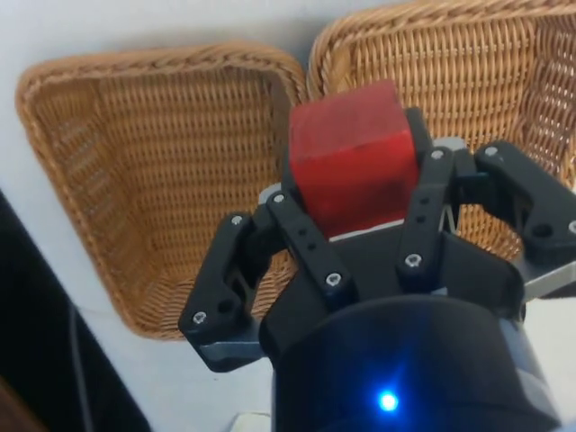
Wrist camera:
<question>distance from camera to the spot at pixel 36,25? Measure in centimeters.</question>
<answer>39.2 cm.</answer>
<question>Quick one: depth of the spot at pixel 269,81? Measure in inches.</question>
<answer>16.1 in.</answer>
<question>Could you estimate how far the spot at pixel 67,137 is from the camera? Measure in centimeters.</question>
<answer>40.6 cm.</answer>
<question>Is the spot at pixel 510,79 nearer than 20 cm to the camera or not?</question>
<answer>No.</answer>
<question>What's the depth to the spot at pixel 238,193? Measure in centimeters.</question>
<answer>48.6 cm.</answer>
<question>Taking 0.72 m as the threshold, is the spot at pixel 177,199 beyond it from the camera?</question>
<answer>No.</answer>
